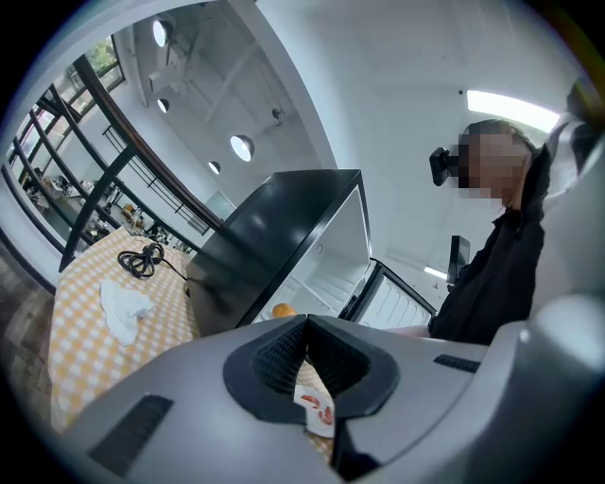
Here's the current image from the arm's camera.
the point at x=388, y=192/the point at x=311, y=278 farther from lens:
The point at x=388, y=192
nearest to cam (the point at x=377, y=188|the point at x=401, y=226):
The point at x=377, y=188
the point at x=395, y=130/the point at x=425, y=178 farther from lens:
The point at x=425, y=178
3D dist the point at x=311, y=278 to the point at x=401, y=226:
3.49 m
estimated depth of the point at x=277, y=281:
0.22 m
